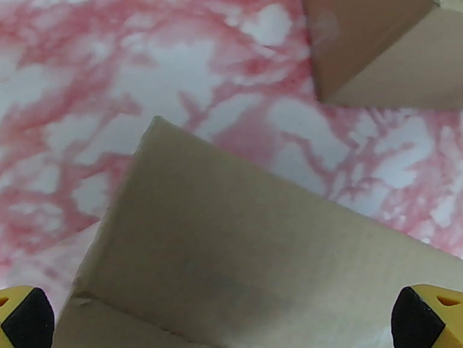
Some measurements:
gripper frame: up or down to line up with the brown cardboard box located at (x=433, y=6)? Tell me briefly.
The gripper should go up.
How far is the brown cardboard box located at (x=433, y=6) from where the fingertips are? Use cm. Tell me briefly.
roughly 19.8 cm
